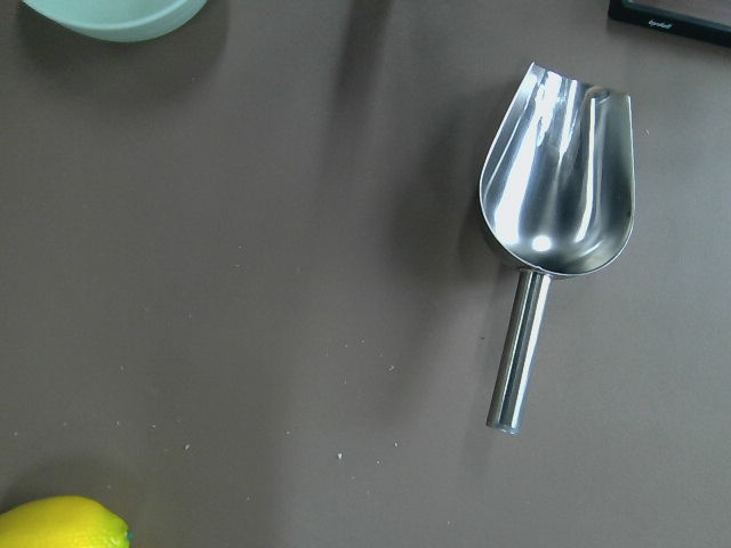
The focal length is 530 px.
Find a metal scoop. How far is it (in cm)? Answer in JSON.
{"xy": [556, 182], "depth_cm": 33.7}
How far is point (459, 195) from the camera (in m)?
0.354
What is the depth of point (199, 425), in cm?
33.7
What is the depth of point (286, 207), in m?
0.346
